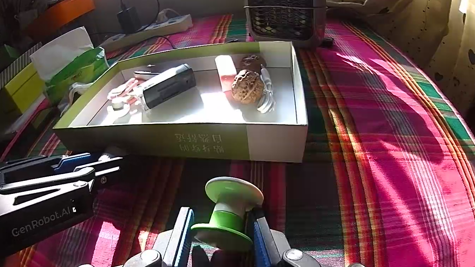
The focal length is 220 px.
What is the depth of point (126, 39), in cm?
44.9
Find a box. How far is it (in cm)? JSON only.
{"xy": [197, 124], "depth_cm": 13.9}
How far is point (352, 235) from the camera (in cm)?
10.7
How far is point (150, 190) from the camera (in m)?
0.158
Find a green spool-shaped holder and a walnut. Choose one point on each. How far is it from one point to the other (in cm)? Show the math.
Green spool-shaped holder: pixel (234, 197), depth ≈ 11.7 cm
Walnut: pixel (246, 87), depth ≈ 18.3 cm
Gap across the image ≈ 8.5 cm
Depth gap = 18.3 - 11.7 = 6.6 cm
Distance = √(gap across the image² + depth gap²) = √(8.5² + 6.6²) = 10.8 cm
